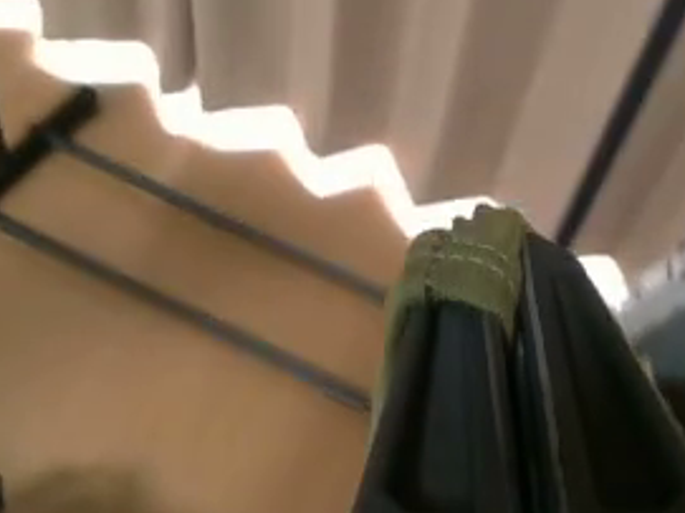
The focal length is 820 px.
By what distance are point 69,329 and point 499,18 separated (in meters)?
0.63

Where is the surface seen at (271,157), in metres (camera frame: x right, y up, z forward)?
(-0.095, 0.139, 1.197)

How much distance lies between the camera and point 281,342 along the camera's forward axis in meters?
1.03

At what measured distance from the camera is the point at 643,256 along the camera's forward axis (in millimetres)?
1148

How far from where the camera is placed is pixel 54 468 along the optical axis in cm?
92.8

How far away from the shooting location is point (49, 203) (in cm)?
112.7

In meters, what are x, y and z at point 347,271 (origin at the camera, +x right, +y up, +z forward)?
(0.011, -0.021, 1.082)

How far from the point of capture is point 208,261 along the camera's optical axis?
1.09 metres

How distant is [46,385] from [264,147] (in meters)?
0.44

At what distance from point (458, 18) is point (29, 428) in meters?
0.68

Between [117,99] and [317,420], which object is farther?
[117,99]

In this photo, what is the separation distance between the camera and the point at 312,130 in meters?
1.18

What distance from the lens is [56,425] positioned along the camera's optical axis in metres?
0.96

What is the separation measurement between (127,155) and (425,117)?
0.42 metres

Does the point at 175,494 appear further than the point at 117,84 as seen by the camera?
No

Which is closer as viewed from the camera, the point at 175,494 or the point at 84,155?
the point at 175,494

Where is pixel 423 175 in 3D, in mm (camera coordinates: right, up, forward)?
(119, 113, 1162)

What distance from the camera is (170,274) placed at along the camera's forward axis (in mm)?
1076

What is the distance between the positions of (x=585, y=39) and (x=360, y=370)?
1.554 ft

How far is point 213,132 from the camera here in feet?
3.99

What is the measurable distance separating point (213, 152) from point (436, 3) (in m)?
0.40
